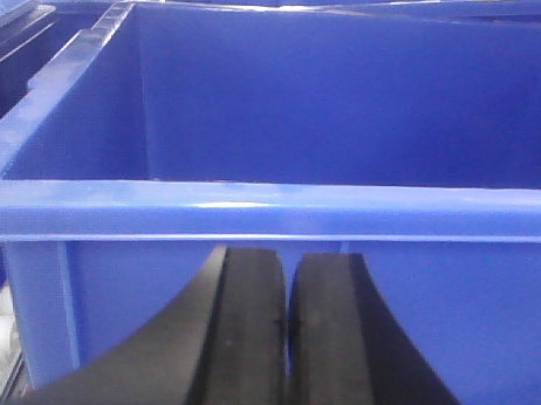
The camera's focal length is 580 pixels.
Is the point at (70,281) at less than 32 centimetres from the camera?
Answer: yes
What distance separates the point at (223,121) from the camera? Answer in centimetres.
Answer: 53.3
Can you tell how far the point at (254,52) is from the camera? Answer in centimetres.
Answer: 51.4
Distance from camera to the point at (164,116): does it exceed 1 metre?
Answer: no
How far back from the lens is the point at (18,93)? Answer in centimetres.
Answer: 54.8
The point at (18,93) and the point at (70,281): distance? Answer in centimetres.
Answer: 39.2
